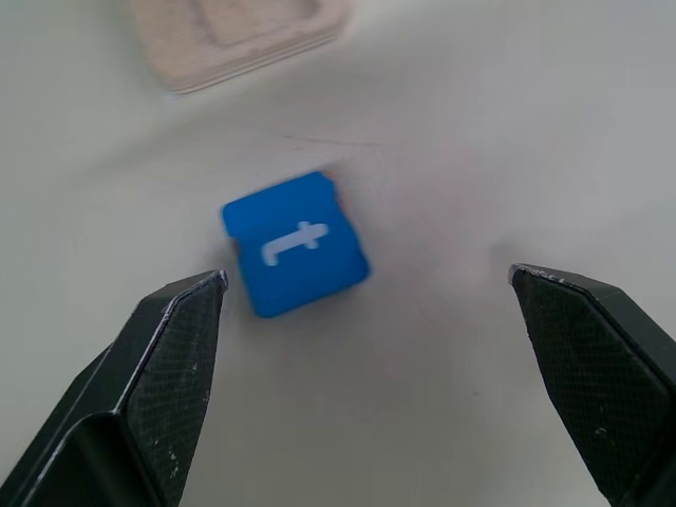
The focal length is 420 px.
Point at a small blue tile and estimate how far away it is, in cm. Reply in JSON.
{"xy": [301, 254], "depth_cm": 10.4}
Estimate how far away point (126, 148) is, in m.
0.115
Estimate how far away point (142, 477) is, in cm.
6.0
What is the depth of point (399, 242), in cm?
11.1
